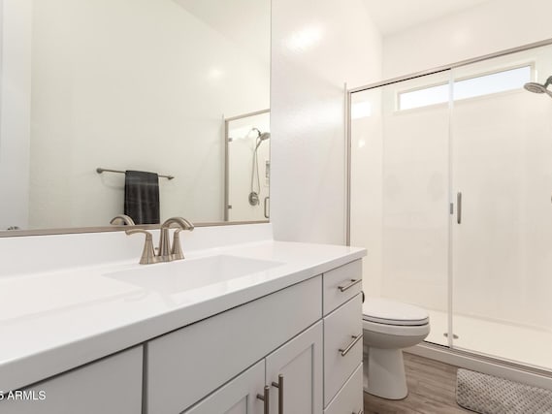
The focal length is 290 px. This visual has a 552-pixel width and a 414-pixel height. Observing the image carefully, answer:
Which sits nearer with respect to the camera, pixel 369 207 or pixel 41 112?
pixel 41 112

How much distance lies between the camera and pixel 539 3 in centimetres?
230

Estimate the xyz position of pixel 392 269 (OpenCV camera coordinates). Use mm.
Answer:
(1099, 585, 2680)

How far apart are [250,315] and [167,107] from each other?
812 millimetres

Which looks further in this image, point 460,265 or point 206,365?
point 460,265

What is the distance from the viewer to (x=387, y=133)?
107 inches

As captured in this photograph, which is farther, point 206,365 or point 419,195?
point 419,195

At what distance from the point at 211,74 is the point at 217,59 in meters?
0.08

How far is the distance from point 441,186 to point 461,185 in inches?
11.0

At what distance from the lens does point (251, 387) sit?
0.61 m

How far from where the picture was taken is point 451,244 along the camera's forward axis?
7.16 feet

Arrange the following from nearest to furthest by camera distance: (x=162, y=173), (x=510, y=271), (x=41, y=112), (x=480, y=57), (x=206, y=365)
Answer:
(x=206, y=365)
(x=41, y=112)
(x=162, y=173)
(x=480, y=57)
(x=510, y=271)

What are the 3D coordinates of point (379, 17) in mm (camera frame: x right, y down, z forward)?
(1010, -1833, 2766)

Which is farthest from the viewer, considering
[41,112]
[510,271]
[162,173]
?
[510,271]

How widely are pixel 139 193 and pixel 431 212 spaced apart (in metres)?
2.28

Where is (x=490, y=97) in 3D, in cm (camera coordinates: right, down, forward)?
(178, -91, 233)

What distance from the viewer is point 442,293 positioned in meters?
2.38

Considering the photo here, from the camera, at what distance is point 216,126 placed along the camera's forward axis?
1.24 meters

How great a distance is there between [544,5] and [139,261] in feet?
11.4

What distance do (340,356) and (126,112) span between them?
1080mm

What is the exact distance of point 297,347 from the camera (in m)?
0.76

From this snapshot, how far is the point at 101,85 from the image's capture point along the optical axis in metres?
0.88

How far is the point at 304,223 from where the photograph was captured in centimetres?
177
